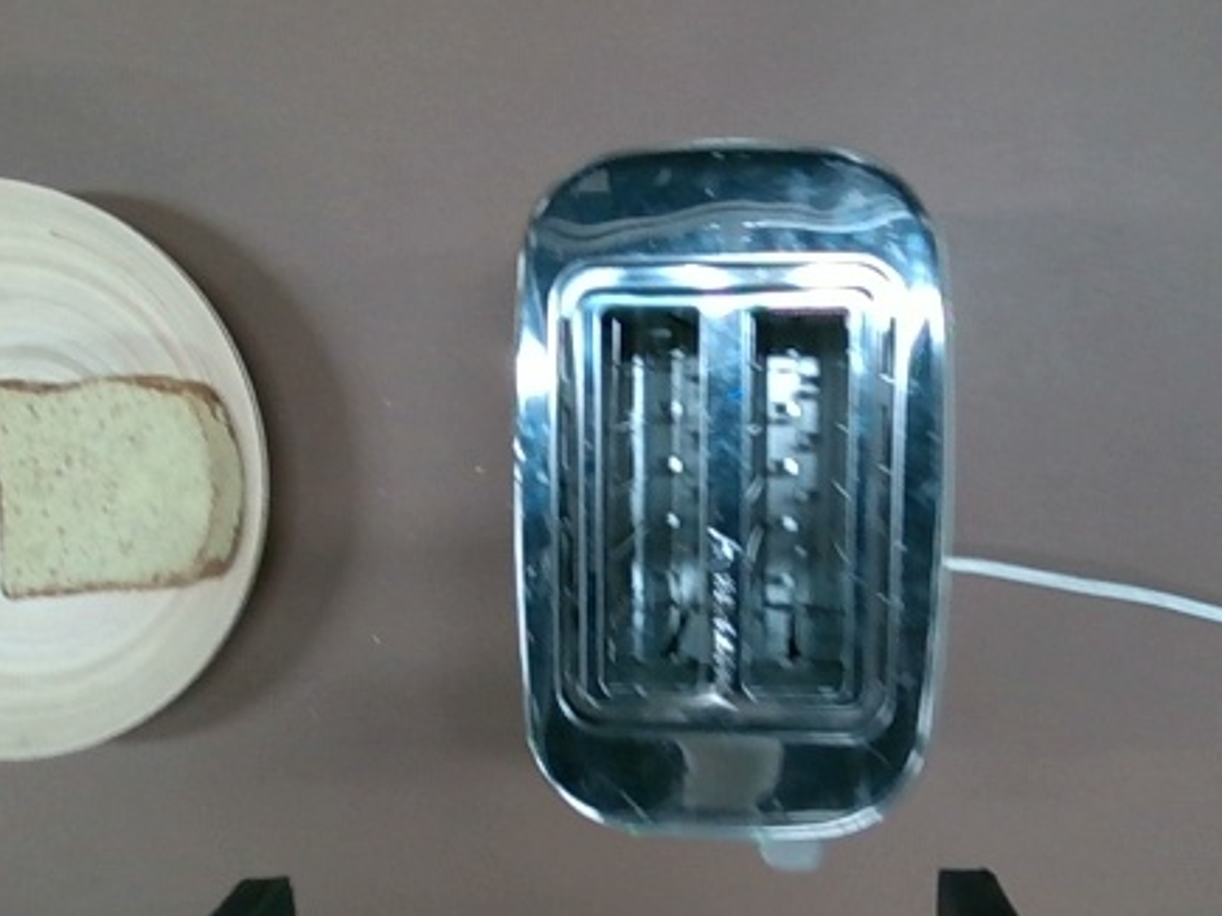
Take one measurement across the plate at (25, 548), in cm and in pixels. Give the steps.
Physical size ≈ 29.7 cm
Endpoints: (25, 186), (25, 757)
Apparent size = 757 - 186 = 571 px
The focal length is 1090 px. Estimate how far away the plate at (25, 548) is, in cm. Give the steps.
Distance = focal length · physical size / apparent size = 1090 · 29.7 / 571 = 56.7 cm
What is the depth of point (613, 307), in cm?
38.6
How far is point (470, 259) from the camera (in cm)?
56.5
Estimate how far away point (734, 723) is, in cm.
39.5
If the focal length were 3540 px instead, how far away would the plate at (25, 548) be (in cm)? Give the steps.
Distance = focal length · physical size / apparent size = 3540 · 29.7 / 571 = 184.1 cm
